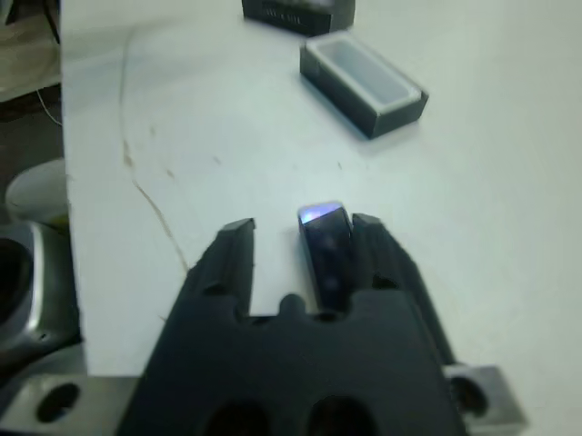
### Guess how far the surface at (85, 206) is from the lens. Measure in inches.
6.7 in

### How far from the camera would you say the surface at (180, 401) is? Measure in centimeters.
4.6 cm

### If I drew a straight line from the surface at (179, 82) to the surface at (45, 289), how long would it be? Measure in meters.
0.213 m

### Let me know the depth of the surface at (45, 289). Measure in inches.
8.8 in

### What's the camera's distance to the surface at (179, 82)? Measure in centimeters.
24.0 cm

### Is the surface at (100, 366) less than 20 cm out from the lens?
yes

